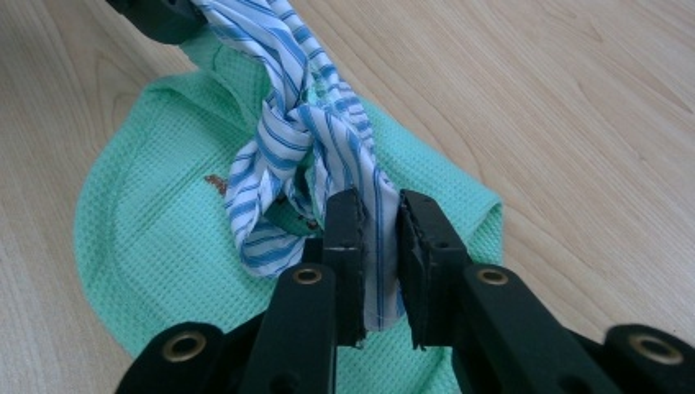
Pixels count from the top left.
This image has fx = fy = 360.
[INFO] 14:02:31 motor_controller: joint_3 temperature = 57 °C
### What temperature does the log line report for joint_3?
The log line reports 57 °C for joint_3.

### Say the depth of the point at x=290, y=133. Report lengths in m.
0.095

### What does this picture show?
It shows a black gripper at a knotted blue-and-white striped cloth lying over a mint-green cloth on a light wood-grain surface.

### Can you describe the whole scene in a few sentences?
A black two-fingered gripper reaches in from the bottom of the view and is at a blue-and-white striped cloth that is twisted into a loose knot. Under it lies a textured mint-green cloth with a small reddish-brown mark, spread on a light wood-grain surface. Part of another black object is visible at the top left, by the end of the striped cloth.

